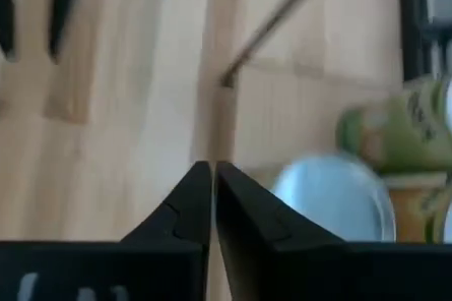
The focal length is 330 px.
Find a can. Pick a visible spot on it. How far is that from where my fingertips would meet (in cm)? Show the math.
Where the fingertips would meet: pixel (214, 177), depth ~ 10.9 cm
Can: pixel (417, 132), depth ~ 19.8 cm
Ahead = object depth - fingertip depth = 19.8 - 10.9 = 8.9 cm
Right of the fingertips ~ 13.2 cm
Down from the fingertips ~ -1.2 cm
Total distance = sqrt(ahead**2 + right**2 + down**2) = sqrt(8.9**2 + 13.2**2 + (-1.2)**2) = 16.0 cm
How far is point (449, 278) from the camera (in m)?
0.035
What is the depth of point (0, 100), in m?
0.272
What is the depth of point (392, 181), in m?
0.219
